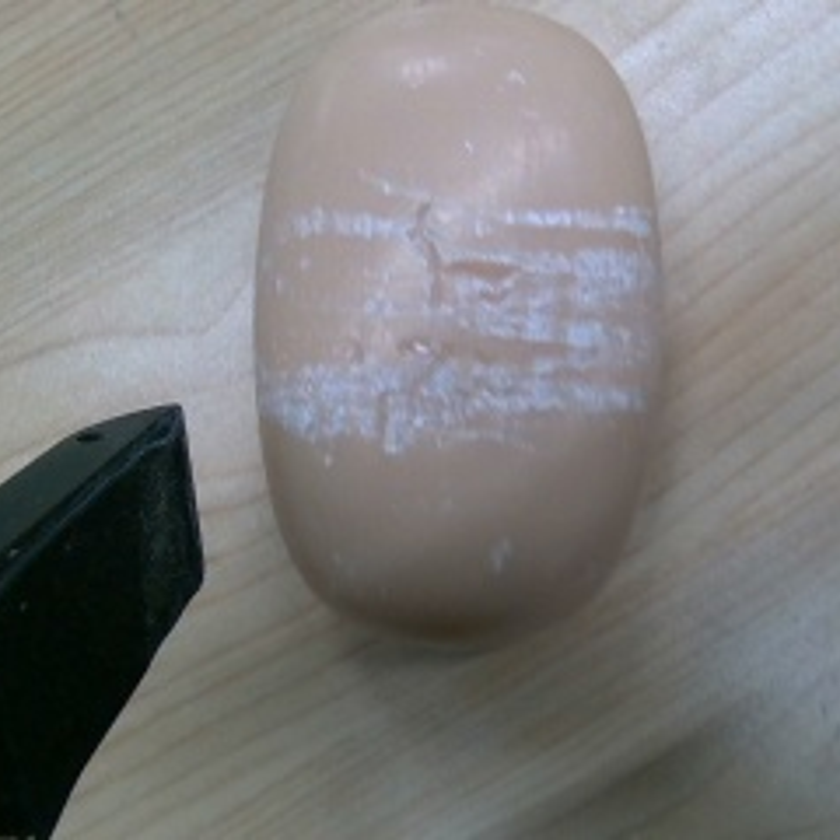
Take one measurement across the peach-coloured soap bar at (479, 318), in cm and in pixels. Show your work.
True size ≈ 5.4 cm
Edges: (257, 318), (659, 318)
Size in pixels = 659 − 257 = 402 px
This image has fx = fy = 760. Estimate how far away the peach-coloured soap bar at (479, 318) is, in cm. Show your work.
Depth = focal length × true size ÷ size in pixels = 760 × 5.4 ÷ 402 = 10.2 cm
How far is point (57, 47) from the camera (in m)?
0.123
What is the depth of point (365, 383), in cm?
9.8
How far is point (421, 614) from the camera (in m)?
0.104
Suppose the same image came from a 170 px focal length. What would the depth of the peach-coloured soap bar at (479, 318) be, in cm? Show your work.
Depth = focal length × true size ÷ size in pixels = 170 × 5.4 ÷ 402 = 2.3 cm
